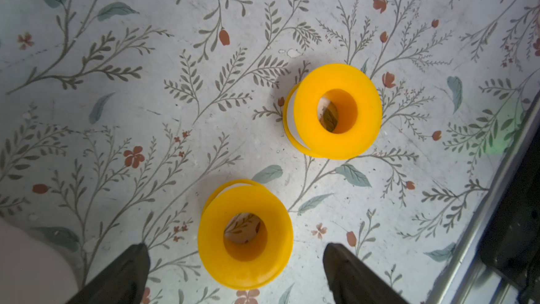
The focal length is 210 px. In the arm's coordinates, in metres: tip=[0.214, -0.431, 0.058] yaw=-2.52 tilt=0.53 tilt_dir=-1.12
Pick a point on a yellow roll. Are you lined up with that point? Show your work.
Yellow roll: at (242, 266)
Going straight down, the gripper lands at: (235, 219)
Offset right in the picture ≈ 0.003 m
Offset up in the picture ≈ -0.020 m
Picture right, in the arm's axes = (cos(yaw), sin(yaw)) = (cos(-2.52), sin(-2.52)) = (-0.813, -0.582)
Picture up, in the arm's axes = (-sin(yaw), cos(yaw)) = (0.582, -0.813)
Move = offset right × picture right + offset up × picture up = 0.003 × (-0.813, -0.582) + (-0.020) × (0.582, -0.813) = (-0.014, 0.015) m
Target = tip + move = (0.214, -0.431) + (-0.014, 0.015) = (0.200, -0.416) m
Length of the move = √((-0.014)² + 0.015²) = 0.021 m
Lined up (within 0.02 m)? 0.021 ≥ 0.02, so no
